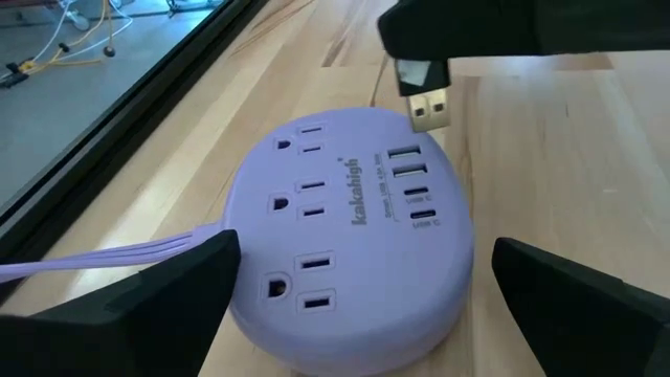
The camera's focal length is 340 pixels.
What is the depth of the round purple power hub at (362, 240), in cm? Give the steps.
Real size: about 7.0 cm
Opposite edges: (242, 256), (471, 227)
Apparent size = sqrt((471 - 242)^2 + (256 - 227)^2) = 231 px
Depth = focal length * real size / apparent size = 340 * 7.0 / 231 = 10.3 cm
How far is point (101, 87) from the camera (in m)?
2.061
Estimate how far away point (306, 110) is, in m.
0.218
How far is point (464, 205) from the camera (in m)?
0.106
